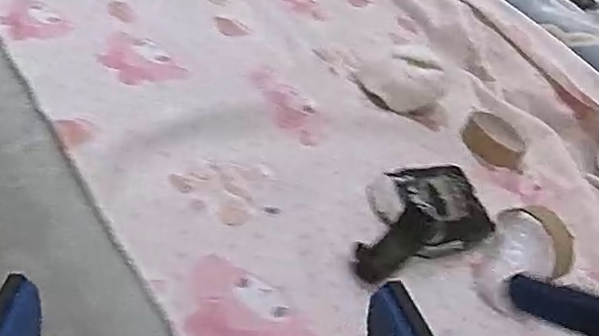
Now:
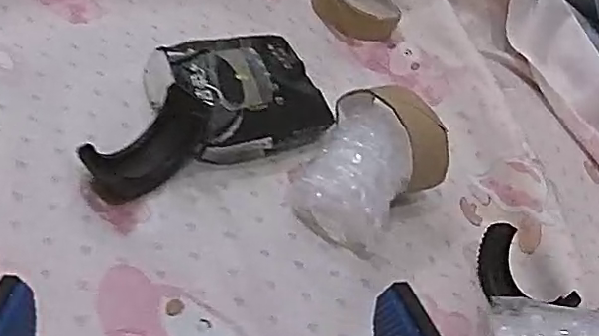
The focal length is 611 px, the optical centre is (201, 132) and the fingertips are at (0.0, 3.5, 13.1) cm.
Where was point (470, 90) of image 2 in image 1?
[578, 206]
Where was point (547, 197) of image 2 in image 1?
out of view
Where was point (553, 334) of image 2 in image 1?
out of view
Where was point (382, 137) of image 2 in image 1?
[534, 242]
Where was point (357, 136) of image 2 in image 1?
[518, 241]
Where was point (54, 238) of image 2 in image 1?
[339, 305]
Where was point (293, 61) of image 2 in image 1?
[466, 185]
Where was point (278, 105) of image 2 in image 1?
[466, 218]
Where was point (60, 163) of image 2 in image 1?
[330, 253]
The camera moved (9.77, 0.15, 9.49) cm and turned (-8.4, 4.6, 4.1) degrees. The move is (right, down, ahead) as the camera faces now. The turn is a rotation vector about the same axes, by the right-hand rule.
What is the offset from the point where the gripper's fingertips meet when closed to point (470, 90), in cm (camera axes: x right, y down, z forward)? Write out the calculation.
Same point in image 1: (578, 206)
Lens distortion: too large to triangulate
Estimated depth ≈ 31.0 cm
Right of the camera ≈ 14.7 cm
Down from the camera ≈ -2.3 cm
From the fingertips = (right, down, depth) - fingertips = (14.7, -2.3, 31.0) - (0.0, 3.5, 13.1) = (14.7, -5.8, 17.9) cm
Between the fingers? no
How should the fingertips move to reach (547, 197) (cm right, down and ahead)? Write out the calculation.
Same point in image 1: out of view, so can't triangulate
Estimated depth ≈ 25.1 cm
Right of the camera ≈ 16.1 cm
Down from the camera ≈ 3.0 cm
From the fingertips = (right, down, depth) - fingertips = (16.1, 3.0, 25.1) - (0.0, 3.5, 13.1) = (16.1, -0.5, 12.0) cm
Between the fingers? no
